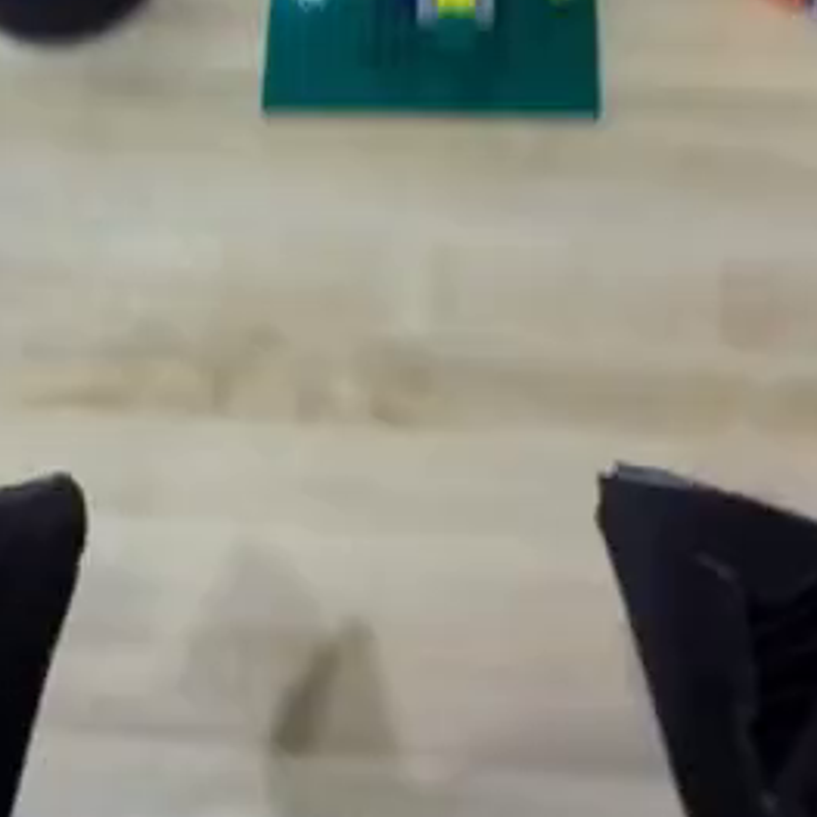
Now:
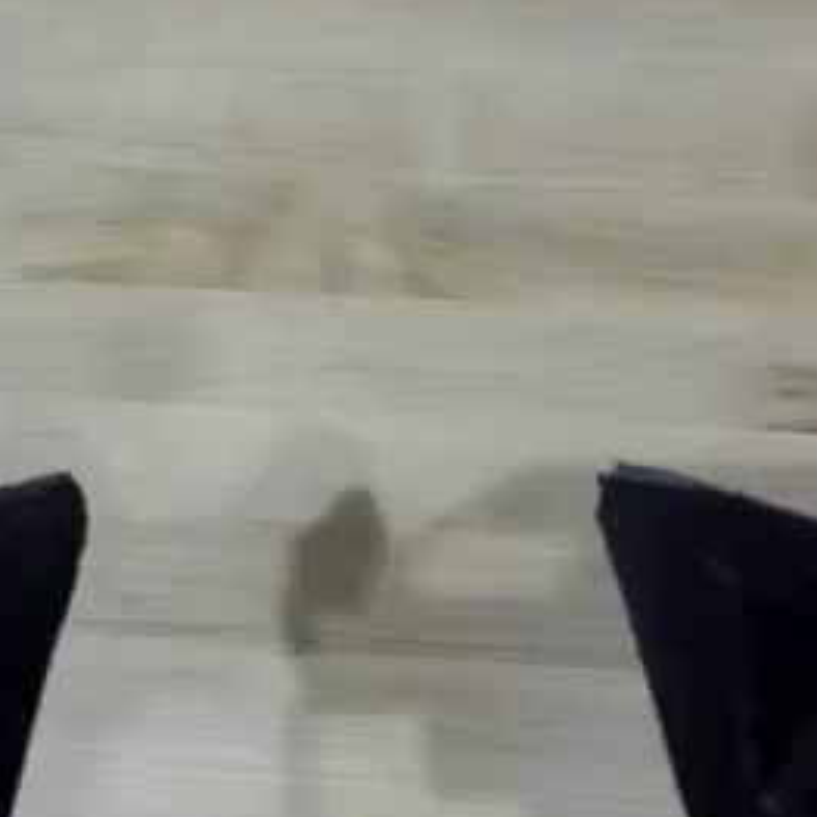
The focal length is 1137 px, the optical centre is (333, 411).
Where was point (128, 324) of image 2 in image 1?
[117, 447]
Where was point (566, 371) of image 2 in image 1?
[520, 496]
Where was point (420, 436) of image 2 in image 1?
[385, 553]
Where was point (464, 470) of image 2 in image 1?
[426, 585]
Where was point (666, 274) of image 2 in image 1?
[608, 413]
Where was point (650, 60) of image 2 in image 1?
[589, 234]
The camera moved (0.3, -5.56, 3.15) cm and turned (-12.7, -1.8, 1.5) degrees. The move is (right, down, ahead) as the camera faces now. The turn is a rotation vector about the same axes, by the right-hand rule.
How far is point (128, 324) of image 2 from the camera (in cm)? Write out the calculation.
In image 1: (117, 447)
Lens distortion: small
Without the rotation = (117, 447) rotated by (12.7, 1.8, -1.5) degrees = (148, 198)
Disparity in y = 198 - 324 = -126 px
Pixels from centre = 198 - 411 = -213 px
Depth = (focal length * move down - pixels from centre * move ahead) / disparity = (1137 * (-5.56) - (-213) * 3.15) / (-126) = (-6321.72 - (-670.95)) / (-126) = -5650.77 / (-126) = 44.8 cm
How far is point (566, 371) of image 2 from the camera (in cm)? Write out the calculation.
In image 1: (520, 496)
Lens distortion: small
Without the rotation = (520, 496) rotated by (12.7, 1.8, -1.5) degrees = (558, 237)
Disparity in y = 237 - 371 = -134 px
Pixels from centre = 237 - 411 = -174 px
Depth = (focal length * move down - pixels from centre * move ahead) / disparity = (1137 * (-5.56) - (-174) * 3.15) / (-134) = (-6321.72 - (-548.1)) / (-134) = -5773.62 / (-134) = 43.1 cm
